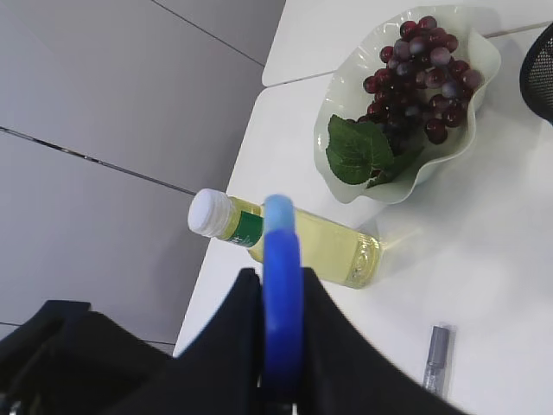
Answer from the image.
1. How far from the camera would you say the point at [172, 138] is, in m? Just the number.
1.088
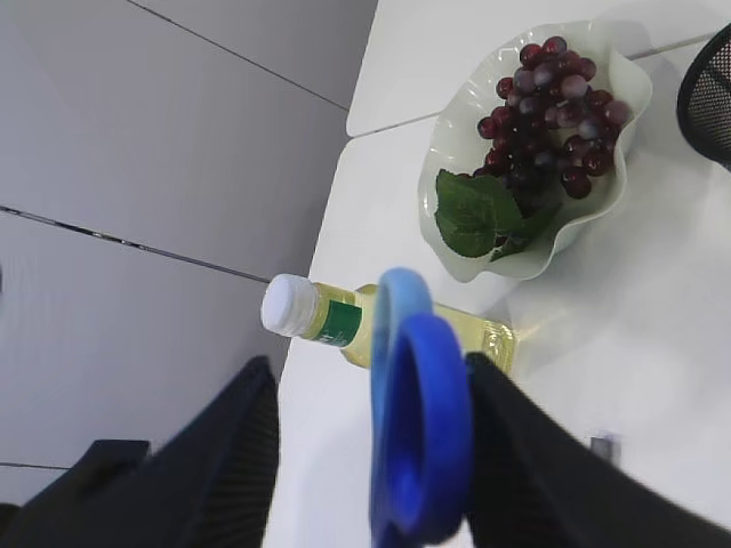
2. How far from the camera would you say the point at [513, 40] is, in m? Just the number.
0.484
